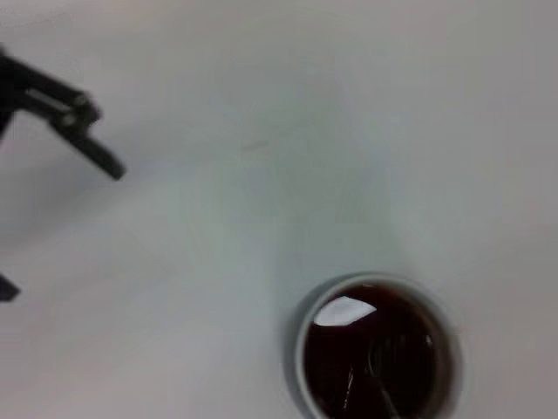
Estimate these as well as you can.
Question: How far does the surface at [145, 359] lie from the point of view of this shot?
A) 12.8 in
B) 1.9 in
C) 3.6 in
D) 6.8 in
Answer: A

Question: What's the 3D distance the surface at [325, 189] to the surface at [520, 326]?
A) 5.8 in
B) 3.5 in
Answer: A

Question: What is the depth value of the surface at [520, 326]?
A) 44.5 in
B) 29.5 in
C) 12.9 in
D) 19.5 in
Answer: C

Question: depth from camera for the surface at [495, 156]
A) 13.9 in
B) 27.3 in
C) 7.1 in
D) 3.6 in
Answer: A

